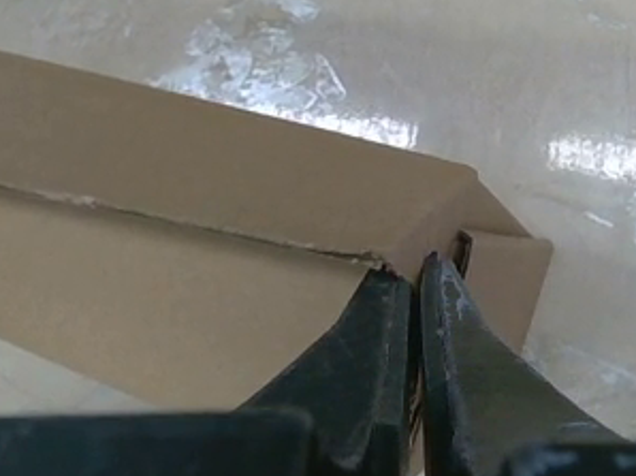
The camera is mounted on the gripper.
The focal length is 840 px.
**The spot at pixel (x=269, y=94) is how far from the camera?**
39.7 cm

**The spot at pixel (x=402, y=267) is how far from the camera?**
15.5 cm

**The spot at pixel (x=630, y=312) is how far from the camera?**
33.6 cm

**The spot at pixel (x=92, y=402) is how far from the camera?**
42.6 cm

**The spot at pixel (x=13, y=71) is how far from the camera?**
22.6 cm

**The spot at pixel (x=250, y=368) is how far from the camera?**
19.7 cm

